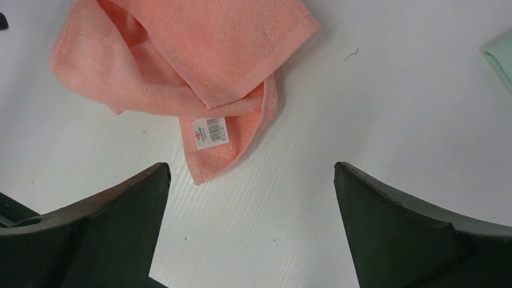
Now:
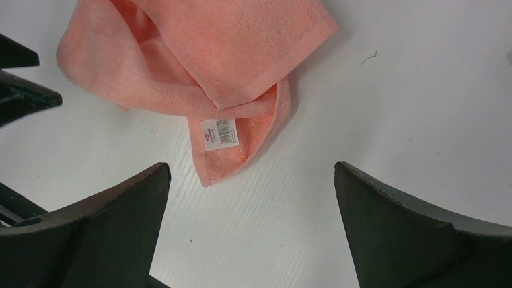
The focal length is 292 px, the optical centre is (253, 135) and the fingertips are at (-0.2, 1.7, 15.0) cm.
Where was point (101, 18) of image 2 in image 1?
[92, 23]
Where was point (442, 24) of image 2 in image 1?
[419, 20]
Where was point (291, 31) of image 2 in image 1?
[275, 31]
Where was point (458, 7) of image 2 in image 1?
[433, 3]
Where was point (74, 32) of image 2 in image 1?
[65, 38]
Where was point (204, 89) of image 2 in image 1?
[194, 89]
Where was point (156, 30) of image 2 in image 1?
[146, 34]
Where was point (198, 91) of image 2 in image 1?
[188, 91]
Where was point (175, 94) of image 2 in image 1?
[165, 94]
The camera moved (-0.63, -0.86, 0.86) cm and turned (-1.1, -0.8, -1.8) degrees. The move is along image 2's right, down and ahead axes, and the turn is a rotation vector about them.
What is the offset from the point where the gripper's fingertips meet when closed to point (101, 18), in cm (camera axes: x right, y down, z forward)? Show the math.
Match in image 1: (92, 23)
Lens distortion: small
Without the rotation = (92, 23) rotated by (1.1, 0.8, 1.8) degrees = (100, 12)
Shift in y = 12 - 18 = -6 px, too small to triangulate
Depth by eye ≈ 26.4 cm
Right of the camera ≈ -13.9 cm
Down from the camera ≈ -10.7 cm
From the fingertips = (right, down, depth) - fingertips = (-13.9, -10.7, 26.4) - (-0.2, 1.7, 15.0) = (-13.7, -12.4, 11.4) cm
If I closed now, would that point be between the fingertips? no
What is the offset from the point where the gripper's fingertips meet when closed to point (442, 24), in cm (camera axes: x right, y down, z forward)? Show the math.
Match in image 1: (419, 20)
Lens distortion: small
Without the rotation = (419, 20) rotated by (1.1, 0.8, 1.8) degrees = (429, 18)
Shift in x = 429 - 442 = -13 px
Pixels from centre = 429 - 253 = 176 px
Depth = (focal length * move right - pixels from centre * move ahead) / shift = (292 * (-0.63) - 176 * 0.86) / (-13) = (-183.96 - 151.36) / (-13) = -335.32 / (-13) = 25.8 cm
Right of the camera ≈ 16.9 cm
Down from the camera ≈ -9.9 cm
From the fingertips = (right, down, depth) - fingertips = (16.9, -9.9, 25.8) - (-0.2, 1.7, 15.0) = (17.1, -11.6, 10.8) cm
If I closed now, would that point be between the fingertips? no
